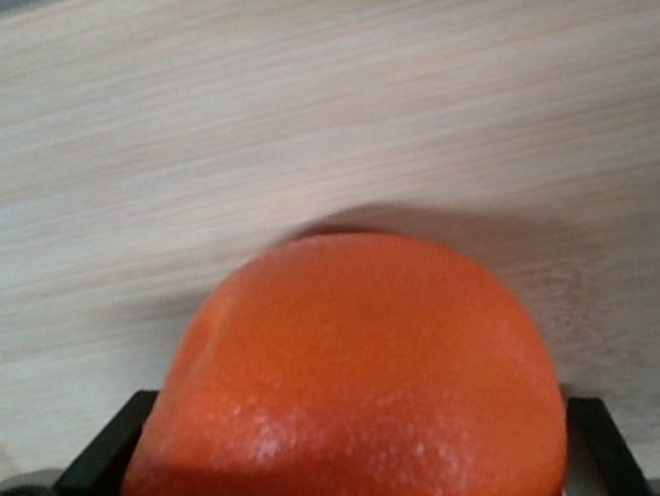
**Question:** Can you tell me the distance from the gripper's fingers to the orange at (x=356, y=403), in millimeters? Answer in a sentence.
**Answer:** The straight-line distance between the gripper tips and the orange at (x=356, y=403) is 65 millimeters.

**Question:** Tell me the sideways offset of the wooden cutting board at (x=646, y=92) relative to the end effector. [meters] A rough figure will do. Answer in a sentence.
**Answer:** The off-center distance of the wooden cutting board at (x=646, y=92) from the gripper centerline is 0.05 meters right.

